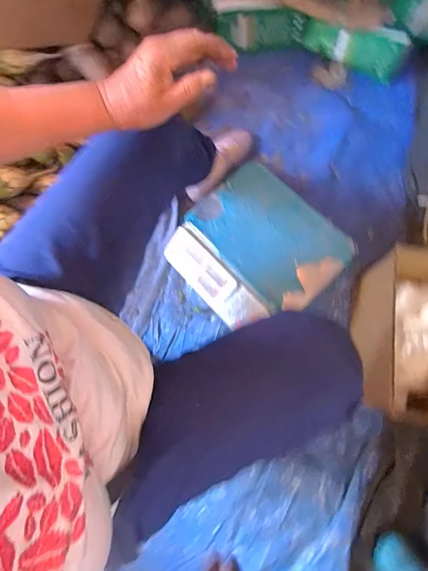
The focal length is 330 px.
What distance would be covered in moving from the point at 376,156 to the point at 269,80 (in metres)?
0.374

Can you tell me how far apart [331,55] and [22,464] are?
107.9 centimetres

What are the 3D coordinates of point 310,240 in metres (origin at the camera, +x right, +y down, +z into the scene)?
(0.219, -0.107, 0.728)

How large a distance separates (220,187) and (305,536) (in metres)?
0.732

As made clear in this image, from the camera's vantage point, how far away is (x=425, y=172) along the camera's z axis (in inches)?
31.90

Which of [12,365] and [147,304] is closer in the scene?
[12,365]

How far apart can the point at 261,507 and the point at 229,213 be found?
60.5cm

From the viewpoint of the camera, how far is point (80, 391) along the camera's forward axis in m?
0.308

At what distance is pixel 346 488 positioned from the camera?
65.2cm

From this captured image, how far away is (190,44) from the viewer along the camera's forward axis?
28.9 centimetres

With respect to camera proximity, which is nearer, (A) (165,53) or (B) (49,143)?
(A) (165,53)

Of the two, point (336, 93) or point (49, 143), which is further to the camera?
point (336, 93)

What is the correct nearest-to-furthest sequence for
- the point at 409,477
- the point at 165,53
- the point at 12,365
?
the point at 12,365 → the point at 165,53 → the point at 409,477

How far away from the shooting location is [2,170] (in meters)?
0.729

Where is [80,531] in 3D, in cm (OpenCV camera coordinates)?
(-9.1, 16.6, 24.0)

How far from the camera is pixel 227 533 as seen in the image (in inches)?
26.49

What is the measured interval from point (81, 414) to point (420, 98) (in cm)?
105.0

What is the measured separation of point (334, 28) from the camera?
80.1 cm

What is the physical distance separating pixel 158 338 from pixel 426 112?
0.905m

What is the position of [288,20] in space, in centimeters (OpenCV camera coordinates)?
(19.6, -69.9, 81.1)

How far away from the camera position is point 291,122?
888 millimetres

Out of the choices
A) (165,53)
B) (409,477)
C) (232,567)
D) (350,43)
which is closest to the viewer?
(165,53)

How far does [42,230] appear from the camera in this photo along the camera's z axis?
414mm
